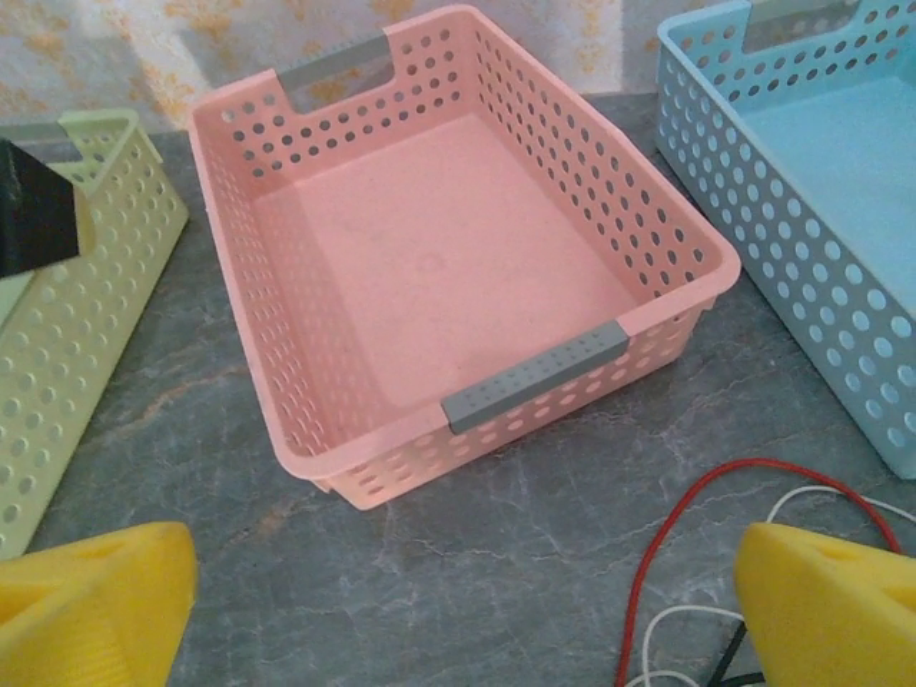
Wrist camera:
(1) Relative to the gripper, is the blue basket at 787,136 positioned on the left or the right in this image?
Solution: right
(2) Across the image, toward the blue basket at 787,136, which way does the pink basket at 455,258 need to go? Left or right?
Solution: right
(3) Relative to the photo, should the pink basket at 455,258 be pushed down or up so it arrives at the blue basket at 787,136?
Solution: up
